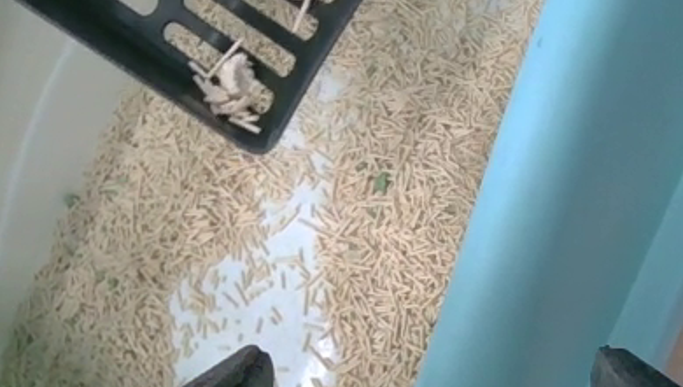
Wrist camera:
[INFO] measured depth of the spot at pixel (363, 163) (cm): 35.5
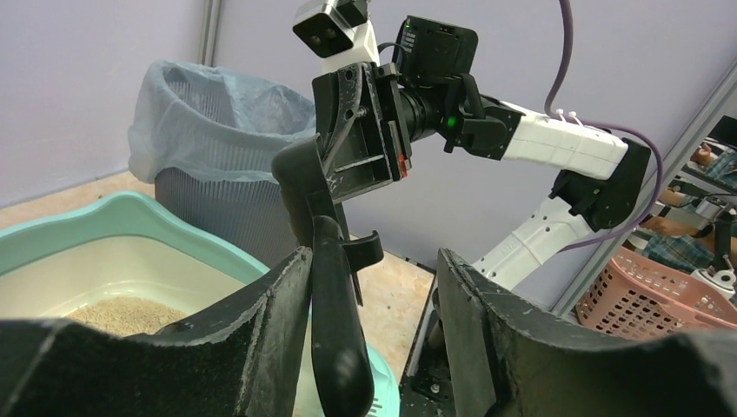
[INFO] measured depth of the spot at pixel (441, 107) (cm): 38.0
